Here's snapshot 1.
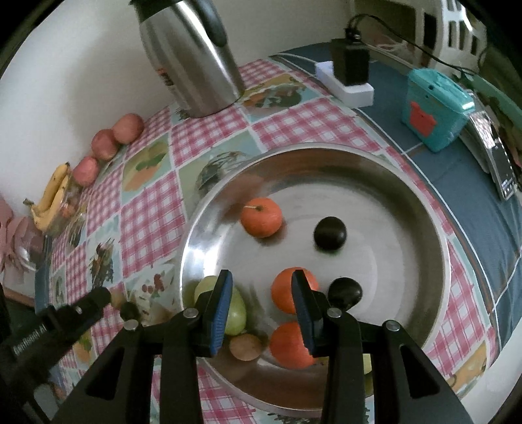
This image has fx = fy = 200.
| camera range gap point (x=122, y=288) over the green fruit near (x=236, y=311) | 7.2 cm |
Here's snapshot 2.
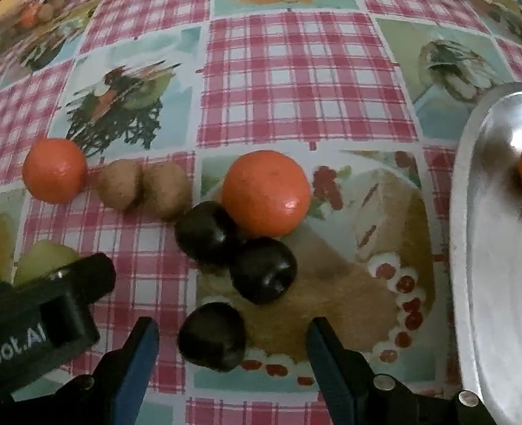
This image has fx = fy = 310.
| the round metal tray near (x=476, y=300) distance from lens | 11.6 cm |
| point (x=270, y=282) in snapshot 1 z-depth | 17.1 cm |
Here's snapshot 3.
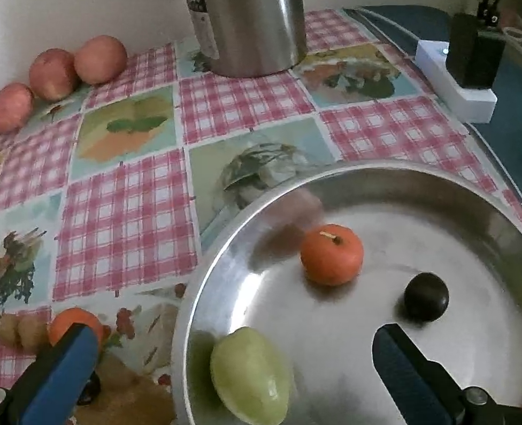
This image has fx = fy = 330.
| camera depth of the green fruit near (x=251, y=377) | 13.7 cm |
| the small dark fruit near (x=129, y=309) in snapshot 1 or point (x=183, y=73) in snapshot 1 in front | the small dark fruit near (x=129, y=309) in snapshot 1 |
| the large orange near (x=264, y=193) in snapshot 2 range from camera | 11.6 cm |
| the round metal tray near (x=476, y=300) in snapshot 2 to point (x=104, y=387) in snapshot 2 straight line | 15.5 cm |
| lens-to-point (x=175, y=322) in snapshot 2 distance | 12.9 cm |
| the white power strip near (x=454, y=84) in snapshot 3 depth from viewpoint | 25.7 cm |
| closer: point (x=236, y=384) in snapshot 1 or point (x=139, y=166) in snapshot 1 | point (x=236, y=384) in snapshot 1 |
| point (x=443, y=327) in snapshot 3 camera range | 16.9 cm |
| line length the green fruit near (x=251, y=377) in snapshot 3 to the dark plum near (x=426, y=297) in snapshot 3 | 10.3 cm |
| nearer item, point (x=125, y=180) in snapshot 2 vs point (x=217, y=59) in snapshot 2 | point (x=125, y=180) in snapshot 2 |
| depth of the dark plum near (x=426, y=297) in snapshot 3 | 16.0 cm |
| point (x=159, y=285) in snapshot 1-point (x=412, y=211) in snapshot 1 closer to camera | point (x=412, y=211) in snapshot 1 |
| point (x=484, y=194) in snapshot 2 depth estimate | 13.2 cm |
